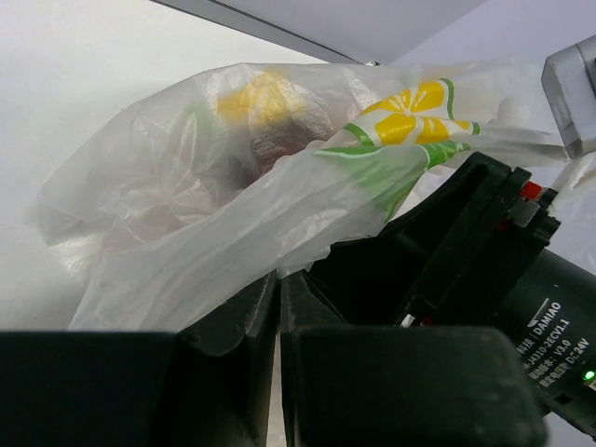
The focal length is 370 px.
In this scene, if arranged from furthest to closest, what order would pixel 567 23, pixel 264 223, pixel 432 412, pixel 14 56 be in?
pixel 567 23 → pixel 14 56 → pixel 264 223 → pixel 432 412

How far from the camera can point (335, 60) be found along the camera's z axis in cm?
48.0

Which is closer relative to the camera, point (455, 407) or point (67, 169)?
point (455, 407)

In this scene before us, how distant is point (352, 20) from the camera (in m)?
0.431

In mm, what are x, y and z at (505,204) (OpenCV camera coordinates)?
(78, -10, 135)

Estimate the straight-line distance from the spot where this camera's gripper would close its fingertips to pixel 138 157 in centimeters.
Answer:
11.0

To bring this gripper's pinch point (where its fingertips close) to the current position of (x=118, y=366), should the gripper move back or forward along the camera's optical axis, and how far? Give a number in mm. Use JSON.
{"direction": "back", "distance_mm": 115}

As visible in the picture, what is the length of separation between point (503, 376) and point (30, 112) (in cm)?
21.8

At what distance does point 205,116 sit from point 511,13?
19.39 inches

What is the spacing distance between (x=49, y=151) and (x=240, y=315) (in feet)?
0.491

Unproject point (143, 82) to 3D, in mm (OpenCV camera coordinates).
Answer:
(-95, -94, 232)

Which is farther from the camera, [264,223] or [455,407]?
[264,223]

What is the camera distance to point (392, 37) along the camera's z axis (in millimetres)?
503

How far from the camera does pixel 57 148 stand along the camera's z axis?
7.14 inches

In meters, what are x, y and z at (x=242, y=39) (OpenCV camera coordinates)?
(-0.046, -0.174, 0.334)

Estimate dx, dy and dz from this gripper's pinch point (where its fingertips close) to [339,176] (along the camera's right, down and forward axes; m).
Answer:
(0.023, -0.038, -0.007)

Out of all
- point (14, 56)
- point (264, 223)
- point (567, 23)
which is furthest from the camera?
point (567, 23)

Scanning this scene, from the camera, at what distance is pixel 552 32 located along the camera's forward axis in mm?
467

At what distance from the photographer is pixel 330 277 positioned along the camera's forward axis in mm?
158

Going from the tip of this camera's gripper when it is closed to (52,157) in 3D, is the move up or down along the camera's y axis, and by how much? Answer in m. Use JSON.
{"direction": "up", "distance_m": 0.052}

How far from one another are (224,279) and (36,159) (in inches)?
4.69

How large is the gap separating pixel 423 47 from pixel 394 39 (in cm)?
7.4

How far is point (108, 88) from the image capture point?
0.697 ft

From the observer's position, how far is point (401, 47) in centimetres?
54.4

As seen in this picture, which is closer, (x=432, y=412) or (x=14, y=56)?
(x=432, y=412)

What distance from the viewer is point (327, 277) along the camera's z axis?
0.518 feet

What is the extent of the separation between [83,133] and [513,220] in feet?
0.679
